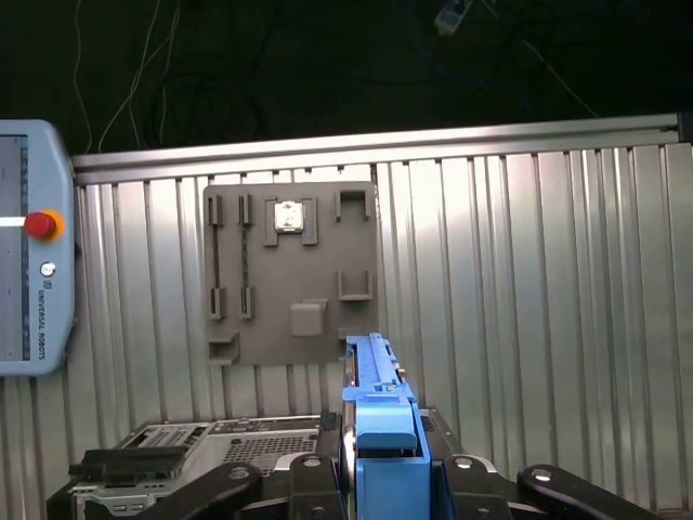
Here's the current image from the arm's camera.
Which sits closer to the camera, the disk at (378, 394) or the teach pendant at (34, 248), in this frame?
disk
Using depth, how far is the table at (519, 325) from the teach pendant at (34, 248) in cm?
58.0
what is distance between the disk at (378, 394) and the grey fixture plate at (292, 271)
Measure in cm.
38.2
